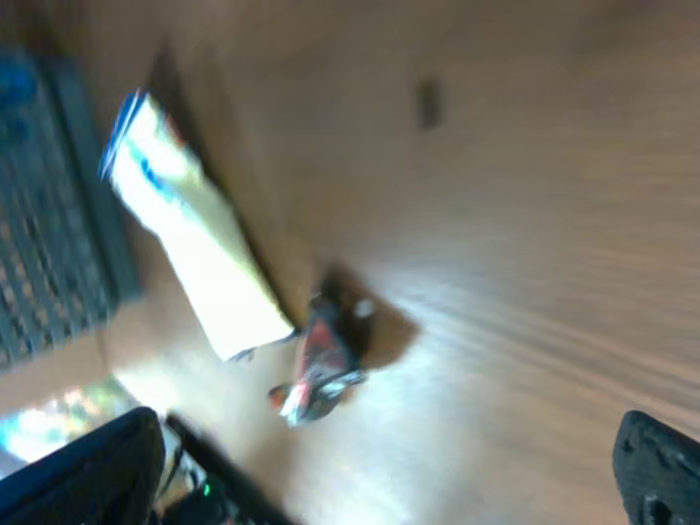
Work out how far the spot at (425, 223) is from the spot at (305, 486). [meters]
0.345m
Work out how far the spot at (290, 209) is from the spot at (63, 282). [meters]
0.420m
Work out how far the spot at (624, 146) is from the spot at (426, 101). [meters]
0.097m
i need the depth for the spot at (425, 223)
[meters]
0.256m or so.
